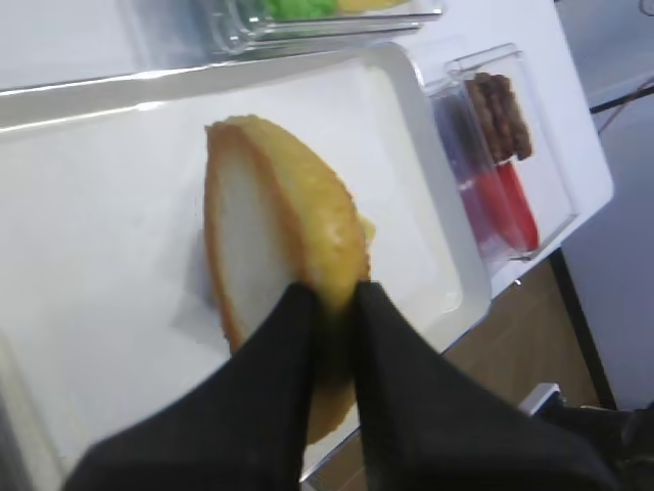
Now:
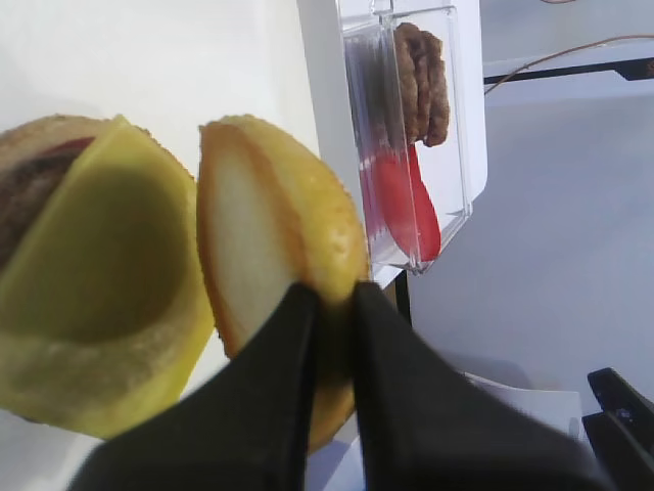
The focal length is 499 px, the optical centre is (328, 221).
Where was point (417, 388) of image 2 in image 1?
on the gripper
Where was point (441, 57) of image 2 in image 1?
[511, 90]
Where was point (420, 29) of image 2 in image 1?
[491, 74]
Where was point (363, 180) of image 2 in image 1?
[466, 198]
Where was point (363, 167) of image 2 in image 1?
[464, 187]
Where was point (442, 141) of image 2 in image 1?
[531, 153]
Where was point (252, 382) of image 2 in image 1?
on the gripper
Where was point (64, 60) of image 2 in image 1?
hidden
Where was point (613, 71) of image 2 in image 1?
out of view
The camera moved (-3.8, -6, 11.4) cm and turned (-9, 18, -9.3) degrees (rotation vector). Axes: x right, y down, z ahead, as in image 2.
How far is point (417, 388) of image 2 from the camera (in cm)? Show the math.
Match in image 1: it moves with the camera, so can't triangulate
Depth ≈ 7.2 cm
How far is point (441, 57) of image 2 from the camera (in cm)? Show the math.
Match in image 1: (511, 90)
Lens distortion: small
With the camera's turn undone = (511, 90) rotated by (9, -18, 9.3) degrees = (376, 33)
Parallax in x = 376 - 441 = -65 px
Pixels from centre = 376 - 328 = 48 px
Depth = (focal length × move right - pixels from centre × move ahead) / parallax = (499 × (-3.8) - 48 × 11.4) / (-65) = (-1896.2 - 547.2) / (-65) = -2443.4 / (-65) = 37.6 cm
